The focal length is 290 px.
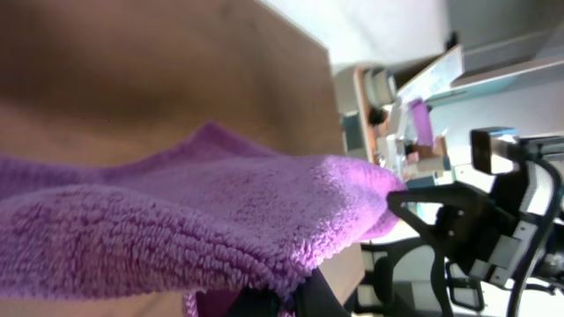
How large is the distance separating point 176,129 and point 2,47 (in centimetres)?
19.5

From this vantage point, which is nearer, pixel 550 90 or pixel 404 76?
pixel 404 76

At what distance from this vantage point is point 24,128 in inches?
10.51

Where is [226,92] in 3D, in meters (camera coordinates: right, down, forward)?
(-0.105, -0.122, 0.523)

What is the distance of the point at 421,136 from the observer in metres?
1.76

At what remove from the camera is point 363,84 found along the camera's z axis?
1.34 meters

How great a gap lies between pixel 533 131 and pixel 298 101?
9.654ft

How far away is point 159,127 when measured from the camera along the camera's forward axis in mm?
392

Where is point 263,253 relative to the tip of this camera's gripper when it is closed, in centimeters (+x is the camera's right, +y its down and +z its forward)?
(-0.4, -0.9, -2.0)

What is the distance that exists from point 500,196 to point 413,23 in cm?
94.6

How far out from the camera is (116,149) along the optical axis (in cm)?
33.7

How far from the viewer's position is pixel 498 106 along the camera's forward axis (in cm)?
270.7

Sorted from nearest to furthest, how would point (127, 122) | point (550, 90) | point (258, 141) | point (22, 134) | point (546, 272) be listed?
point (546, 272)
point (22, 134)
point (127, 122)
point (258, 141)
point (550, 90)

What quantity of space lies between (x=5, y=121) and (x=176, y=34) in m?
0.26

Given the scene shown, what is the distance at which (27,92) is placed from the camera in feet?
0.90

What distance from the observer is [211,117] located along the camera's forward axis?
1.574ft

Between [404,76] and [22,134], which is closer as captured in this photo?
[22,134]

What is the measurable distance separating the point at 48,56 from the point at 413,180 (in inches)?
72.37

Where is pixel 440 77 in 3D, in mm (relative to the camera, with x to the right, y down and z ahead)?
(884, -462, 1612)

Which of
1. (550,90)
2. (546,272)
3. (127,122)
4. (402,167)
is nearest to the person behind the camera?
(546,272)

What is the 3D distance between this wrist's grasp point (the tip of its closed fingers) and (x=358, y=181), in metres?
0.16

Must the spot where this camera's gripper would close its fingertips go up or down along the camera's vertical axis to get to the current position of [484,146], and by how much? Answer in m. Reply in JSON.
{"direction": "up", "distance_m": 0.045}

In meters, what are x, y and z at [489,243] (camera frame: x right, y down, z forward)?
(0.171, 0.070, 0.237)

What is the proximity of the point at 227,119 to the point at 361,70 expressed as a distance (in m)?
1.01

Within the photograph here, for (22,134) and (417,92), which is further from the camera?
(417,92)

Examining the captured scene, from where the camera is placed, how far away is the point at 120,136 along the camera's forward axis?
1.129ft

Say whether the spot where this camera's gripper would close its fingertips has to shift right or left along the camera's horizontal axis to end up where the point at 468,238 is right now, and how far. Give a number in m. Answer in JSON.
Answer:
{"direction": "right", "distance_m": 0.163}
